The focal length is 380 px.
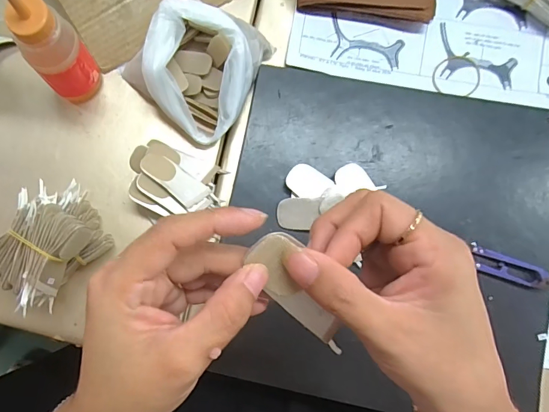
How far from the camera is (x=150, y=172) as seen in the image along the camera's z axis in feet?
1.15

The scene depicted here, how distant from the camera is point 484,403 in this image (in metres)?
0.19

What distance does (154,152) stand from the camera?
36.6 cm

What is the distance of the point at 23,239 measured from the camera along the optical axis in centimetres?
29.4

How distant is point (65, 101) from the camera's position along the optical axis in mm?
377

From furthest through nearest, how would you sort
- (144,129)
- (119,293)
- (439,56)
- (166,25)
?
(439,56)
(144,129)
(166,25)
(119,293)

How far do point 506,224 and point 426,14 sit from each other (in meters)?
0.22

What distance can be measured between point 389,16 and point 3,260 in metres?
0.44

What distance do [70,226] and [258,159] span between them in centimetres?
18.5

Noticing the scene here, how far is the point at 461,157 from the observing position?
1.323ft

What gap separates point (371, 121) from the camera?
39.6 cm

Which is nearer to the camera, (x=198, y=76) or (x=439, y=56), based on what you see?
(x=198, y=76)

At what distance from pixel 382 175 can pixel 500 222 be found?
0.376 feet

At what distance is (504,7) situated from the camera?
44.4cm

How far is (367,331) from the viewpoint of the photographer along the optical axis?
0.580 ft

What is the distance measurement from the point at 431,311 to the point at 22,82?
43.0cm

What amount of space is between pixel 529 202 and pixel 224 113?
295mm

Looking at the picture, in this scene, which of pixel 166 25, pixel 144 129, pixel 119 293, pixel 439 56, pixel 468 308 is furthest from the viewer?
pixel 439 56

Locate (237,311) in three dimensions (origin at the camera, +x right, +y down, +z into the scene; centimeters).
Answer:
(-1.7, 4.6, 16.7)

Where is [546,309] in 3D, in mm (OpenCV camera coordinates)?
(237, 94, 388)

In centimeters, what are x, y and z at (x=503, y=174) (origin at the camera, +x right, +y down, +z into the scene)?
(20.9, -2.8, 40.4)

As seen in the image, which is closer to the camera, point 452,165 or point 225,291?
point 225,291
